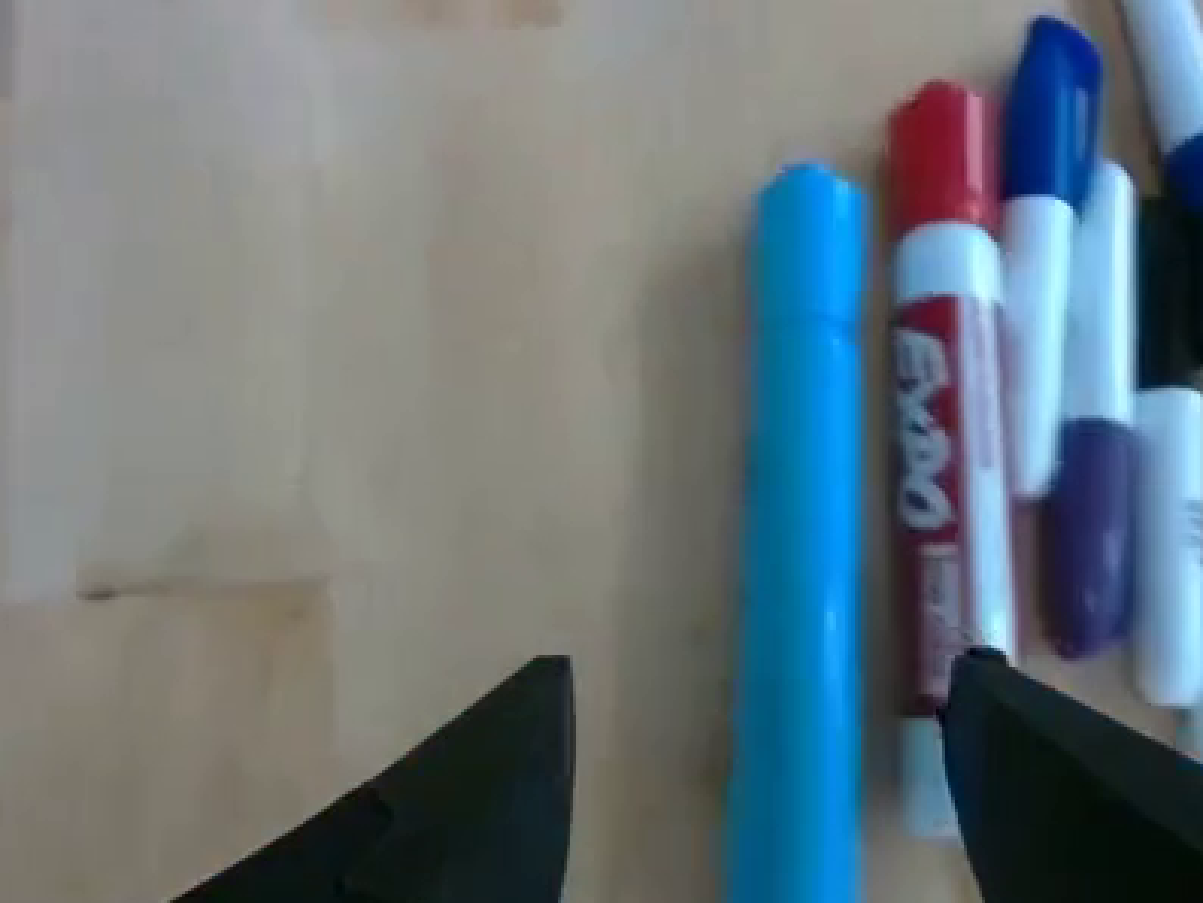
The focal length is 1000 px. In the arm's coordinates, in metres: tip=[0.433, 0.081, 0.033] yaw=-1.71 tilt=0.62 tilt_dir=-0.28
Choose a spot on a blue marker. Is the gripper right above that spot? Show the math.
Blue marker: pixel (795, 716)
Where the gripper would land: (755, 727)
Gap right in the image ≈ 0.005 m
Gap up in the image ≈ 0.001 m
Image right, in the arm's axes = (cos(yaw), sin(yaw)) = (cos(-1.71), sin(-1.71)) = (-0.139, -0.990)
Image up, in the arm's axes = (-sin(yaw), cos(yaw)) = (0.990, -0.139)
Move = gap right · image right + gap up · image up = 0.005 · (-0.139, -0.990) + 0.001 · (0.990, -0.139) = (0.000, -0.005) m
Target = tip + move = (0.433, 0.081) + (0.000, -0.005) = (0.433, 0.076) m
Distance to move = √(0.000² + (-0.005)²) = 0.005 m
Lined up (within 0.02 m)? 0.005 < 0.02, so yes
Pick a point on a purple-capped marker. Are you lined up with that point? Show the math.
Purple-capped marker: pixel (1092, 501)
Where the gripper would land: (755, 727)
Gap right in the image ≈ 0.055 m
Gap up in the image ≈ 0.035 m
Image right, in the arm's axes = (cos(yaw), sin(yaw)) = (cos(-1.71), sin(-1.71)) = (-0.139, -0.990)
Image up, in the arm's axes = (-sin(yaw), cos(yaw)) = (0.990, -0.139)
Move = gap right · image right + gap up · image up = 0.055 · (-0.139, -0.990) + 0.035 · (0.990, -0.139) = (0.027, -0.059) m
Target = tip + move = (0.433, 0.081) + (0.027, -0.059) = (0.460, 0.022) m
Distance to move = √(0.027² + (-0.059)²) = 0.065 m
Lined up (within 0.02 m)? 0.065 ≥ 0.02, so no
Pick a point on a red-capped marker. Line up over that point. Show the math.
Red-capped marker: pixel (949, 501)
Where the gripper would land: (755, 727)
Gap right in the image ≈ 0.029 m
Gap up in the image ≈ 0.032 m
Image right, in the arm's axes = (cos(yaw), sin(yaw)) = (cos(-1.71), sin(-1.71)) = (-0.139, -0.990)
Image up, in the arm's axes = (-sin(yaw), cos(yaw)) = (0.990, -0.139)
Move = gap right · image right + gap up · image up = 0.029 · (-0.139, -0.990) + 0.032 · (0.990, -0.139) = (0.028, -0.033) m
Target = tip + move = (0.433, 0.081) + (0.028, -0.033) = (0.461, 0.048) m
Distance to move = √(0.028² + (-0.033)²) = 0.043 m
Already lined up (within 0.02 m)? 0.043 ≥ 0.02, so no
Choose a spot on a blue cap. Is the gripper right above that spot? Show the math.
Blue cap: pixel (1049, 110)
Where the gripper would land: (755, 727)
Gap right in the image ≈ 0.053 m
Gap up in the image ≈ 0.102 m
Image right, in the arm's axes = (cos(yaw), sin(yaw)) = (cos(-1.71), sin(-1.71)) = (-0.139, -0.990)
Image up, in the arm's axes = (-sin(yaw), cos(yaw)) = (0.990, -0.139)
Move = gap right · image right + gap up · image up = 0.053 · (-0.139, -0.990) + 0.102 · (0.990, -0.139) = (0.094, -0.067) m
Target = tip + move = (0.433, 0.081) + (0.094, -0.067) = (0.527, 0.014) m
Distance to move = √(0.094² + (-0.067)²) = 0.115 m
Lined up (within 0.02 m)? 0.115 ≥ 0.02, so no
